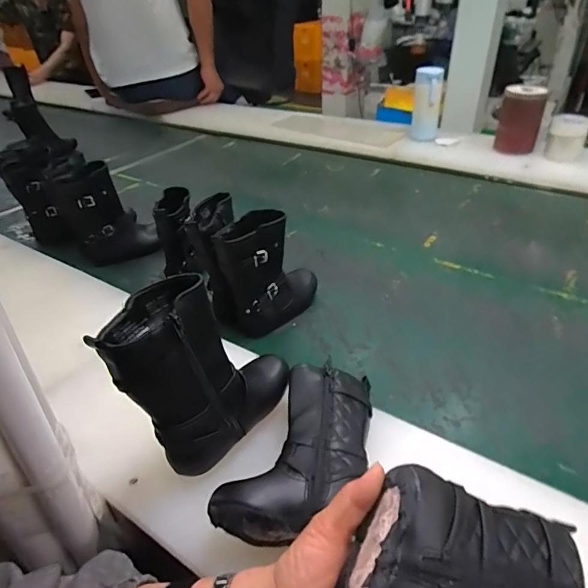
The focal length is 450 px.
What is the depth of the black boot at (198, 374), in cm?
44.5
